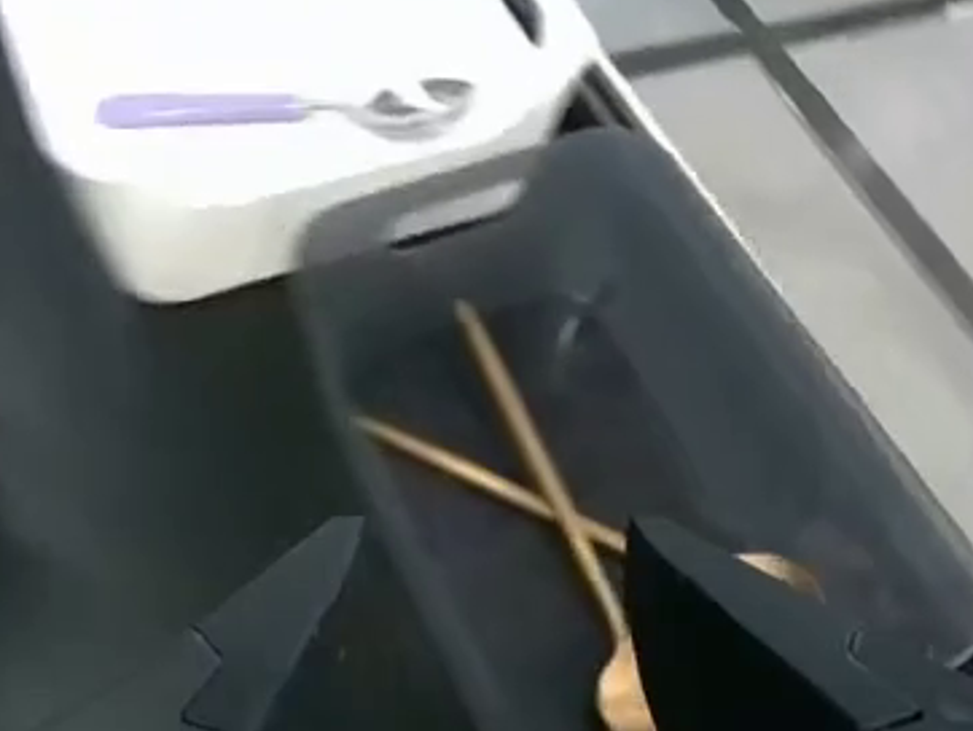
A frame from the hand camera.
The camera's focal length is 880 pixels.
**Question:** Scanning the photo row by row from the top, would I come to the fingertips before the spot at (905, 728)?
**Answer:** Yes.

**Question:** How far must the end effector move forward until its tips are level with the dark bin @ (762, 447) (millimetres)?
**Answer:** Along the gripper's pointing direction, the dark bin @ (762, 447) lies ahead of the fingertips by 199 mm.

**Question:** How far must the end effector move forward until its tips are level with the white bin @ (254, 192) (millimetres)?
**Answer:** Along the gripper's pointing direction, the white bin @ (254, 192) lies ahead of the fingertips by 217 mm.

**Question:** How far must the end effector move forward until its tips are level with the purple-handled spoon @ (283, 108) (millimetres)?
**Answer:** Along the gripper's pointing direction, the purple-handled spoon @ (283, 108) lies ahead of the fingertips by 313 mm.

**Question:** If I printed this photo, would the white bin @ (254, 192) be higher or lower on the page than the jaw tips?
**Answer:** In the photo, the white bin @ (254, 192) appears higher than the jaw tips.

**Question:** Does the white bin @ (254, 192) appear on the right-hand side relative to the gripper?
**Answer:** No.

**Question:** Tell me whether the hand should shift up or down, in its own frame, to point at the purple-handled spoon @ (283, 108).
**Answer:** In the gripper frame, the vertical direction toward the purple-handled spoon @ (283, 108) is up.

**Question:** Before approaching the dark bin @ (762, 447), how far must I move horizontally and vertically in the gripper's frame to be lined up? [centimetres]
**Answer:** The in-plane displacement from the gripper axis to the dark bin @ (762, 447) amounts to 11.0 cm to the right and 6.8 cm down.

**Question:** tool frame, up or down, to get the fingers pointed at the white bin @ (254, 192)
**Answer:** In the gripper's frame, pointing straight at the white bin @ (254, 192) requires the gripper to move up.

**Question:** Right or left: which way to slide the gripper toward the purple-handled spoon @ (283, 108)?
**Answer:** Horizontally, the purple-handled spoon @ (283, 108) is offset from the gripper to the left.

